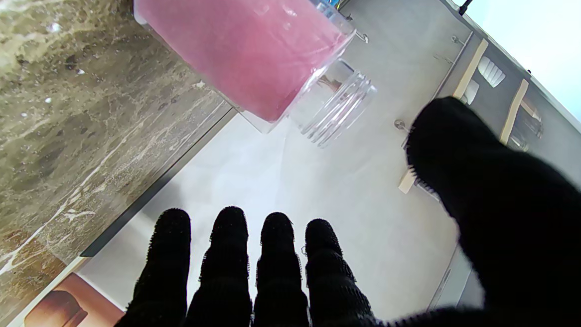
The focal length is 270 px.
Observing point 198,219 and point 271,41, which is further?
point 198,219

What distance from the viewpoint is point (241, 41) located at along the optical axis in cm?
13.0

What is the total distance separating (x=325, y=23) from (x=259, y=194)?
0.504 metres

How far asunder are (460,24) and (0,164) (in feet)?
3.916

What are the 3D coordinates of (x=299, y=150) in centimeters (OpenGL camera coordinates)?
(2.2, 3.1, -66.6)

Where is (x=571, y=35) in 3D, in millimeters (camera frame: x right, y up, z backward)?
(827, 377, -811)

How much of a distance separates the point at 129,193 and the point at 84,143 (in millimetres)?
208

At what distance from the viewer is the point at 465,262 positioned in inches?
26.37

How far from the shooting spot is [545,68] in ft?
3.002

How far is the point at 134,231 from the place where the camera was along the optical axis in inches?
20.10

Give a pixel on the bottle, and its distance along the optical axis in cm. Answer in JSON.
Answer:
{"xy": [252, 53], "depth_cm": 13.0}

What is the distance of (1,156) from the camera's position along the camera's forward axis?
0.151 meters

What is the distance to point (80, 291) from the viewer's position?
1.496 ft

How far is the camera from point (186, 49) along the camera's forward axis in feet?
0.480

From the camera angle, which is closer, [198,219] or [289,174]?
[198,219]

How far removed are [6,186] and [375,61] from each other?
2.715 ft

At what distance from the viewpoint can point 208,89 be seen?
0.348 m

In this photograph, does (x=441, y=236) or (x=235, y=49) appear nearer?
(x=235, y=49)
